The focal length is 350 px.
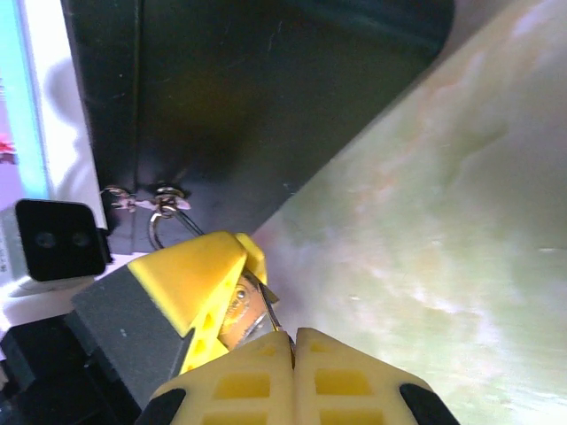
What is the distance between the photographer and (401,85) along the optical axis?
12.4cm

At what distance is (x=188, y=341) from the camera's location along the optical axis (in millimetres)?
118

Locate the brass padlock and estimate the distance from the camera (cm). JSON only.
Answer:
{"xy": [237, 310], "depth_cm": 13.5}

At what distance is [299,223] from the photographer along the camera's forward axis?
23.4 centimetres

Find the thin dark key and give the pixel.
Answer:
(270, 305)

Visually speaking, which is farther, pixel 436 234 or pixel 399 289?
pixel 399 289

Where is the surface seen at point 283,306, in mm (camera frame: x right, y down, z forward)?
(-2, 72, 266)

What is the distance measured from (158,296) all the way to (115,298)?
0.063 ft

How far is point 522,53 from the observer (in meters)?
0.101

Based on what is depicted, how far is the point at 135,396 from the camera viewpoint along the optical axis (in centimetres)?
12.1

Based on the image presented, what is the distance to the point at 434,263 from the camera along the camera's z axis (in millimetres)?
135

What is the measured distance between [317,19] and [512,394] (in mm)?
129

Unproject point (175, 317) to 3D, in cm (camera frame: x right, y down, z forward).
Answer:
(-3.7, 3.5, 11.6)

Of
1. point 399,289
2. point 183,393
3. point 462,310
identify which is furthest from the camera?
point 399,289

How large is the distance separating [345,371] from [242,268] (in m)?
0.071

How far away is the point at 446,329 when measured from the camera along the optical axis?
0.132 metres

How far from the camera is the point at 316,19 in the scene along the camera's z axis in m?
0.088

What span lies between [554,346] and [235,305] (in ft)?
0.342

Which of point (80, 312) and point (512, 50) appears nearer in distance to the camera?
point (512, 50)
